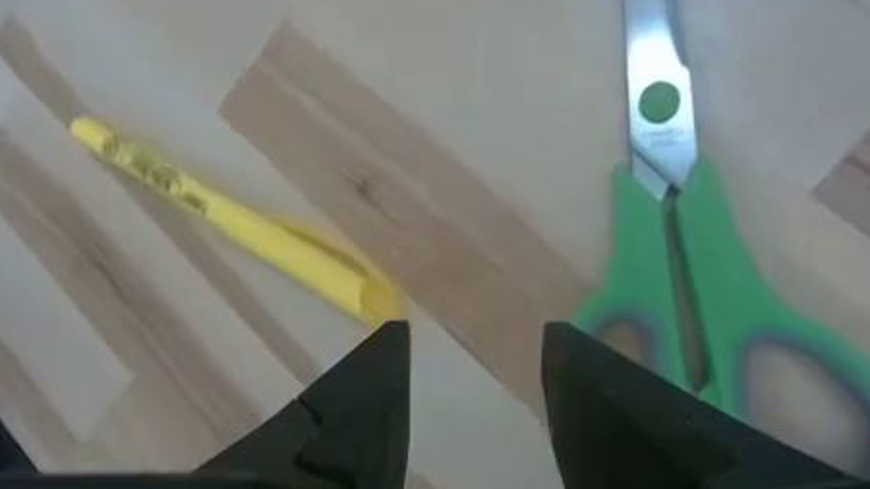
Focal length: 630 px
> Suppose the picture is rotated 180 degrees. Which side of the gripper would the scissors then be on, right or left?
left
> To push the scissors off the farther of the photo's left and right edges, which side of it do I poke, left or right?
right
